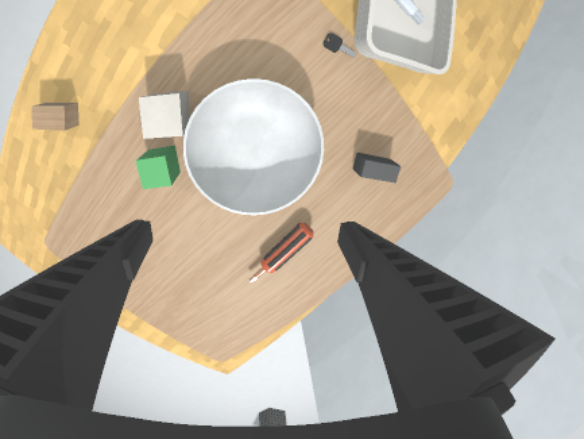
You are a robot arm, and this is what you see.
TCP approach distance the key at (x=336, y=45): 22.2 centimeters.
sideways alignment to the surface at (x=84, y=189): 22.1 centimeters to the left.
the surface at (x=331, y=80) horizontal offset from tool tip: 9.4 centimeters to the right.
tool-frame up/down offset to the screwdriver at (x=285, y=249): 15.1 centimeters down.
the block at (x=158, y=168) L-R distance from jaws: 9.1 centimeters to the left.
tip-to-cube at (x=165, y=114) offset: 7.9 centimeters to the left, then 1.8 centimeters up, then 18.4 centimeters forward.
forward end effector travel left to the block at (x=376, y=168): 19.5 centimeters.
